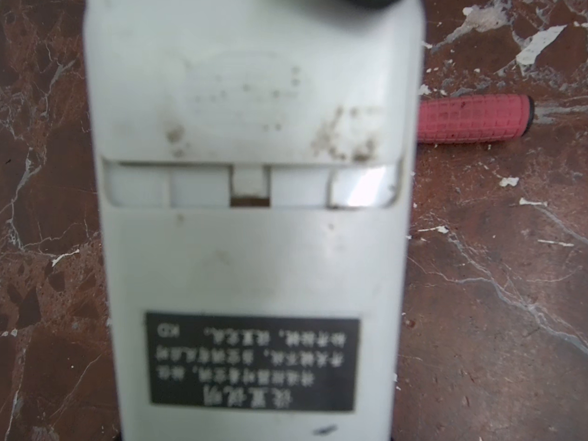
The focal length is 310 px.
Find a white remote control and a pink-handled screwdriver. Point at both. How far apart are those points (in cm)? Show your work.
White remote control: at (249, 251), depth: about 5.1 cm
Pink-handled screwdriver: at (473, 119), depth: about 15.7 cm
Gap in the image plane: about 12.4 cm
Depth gap = 15.7 - 5.1 = 10.6 cm
Distance = sqrt(gap in the image plane^2 + depth gap^2) = sqrt(12.4^2 + 10.6^2) = 16.3 cm
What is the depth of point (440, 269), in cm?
17.1
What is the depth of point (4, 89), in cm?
28.4
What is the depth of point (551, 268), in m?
0.158
